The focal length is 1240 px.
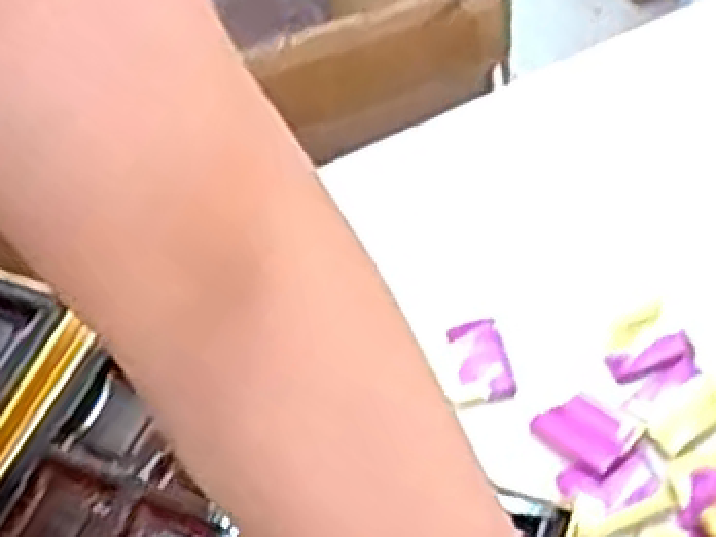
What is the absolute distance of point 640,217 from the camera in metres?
0.574

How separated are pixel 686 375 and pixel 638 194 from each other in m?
0.103

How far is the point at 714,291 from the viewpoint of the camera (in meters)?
0.542

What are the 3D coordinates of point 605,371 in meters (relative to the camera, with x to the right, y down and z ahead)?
(0.106, 0.044, 0.522)

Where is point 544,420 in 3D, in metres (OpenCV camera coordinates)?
(0.077, 0.063, 0.508)

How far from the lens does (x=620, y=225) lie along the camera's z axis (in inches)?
22.57

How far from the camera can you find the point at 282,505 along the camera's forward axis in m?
0.341

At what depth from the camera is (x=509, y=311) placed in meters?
0.537

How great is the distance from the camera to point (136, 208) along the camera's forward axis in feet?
0.918

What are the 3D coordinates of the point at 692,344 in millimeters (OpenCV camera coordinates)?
(145, 33, 530)

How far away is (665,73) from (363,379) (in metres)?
0.372

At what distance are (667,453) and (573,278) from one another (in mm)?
91

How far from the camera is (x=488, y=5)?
69.8 cm

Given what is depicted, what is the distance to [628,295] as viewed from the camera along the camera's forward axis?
539 millimetres

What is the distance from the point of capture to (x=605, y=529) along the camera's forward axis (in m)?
0.482
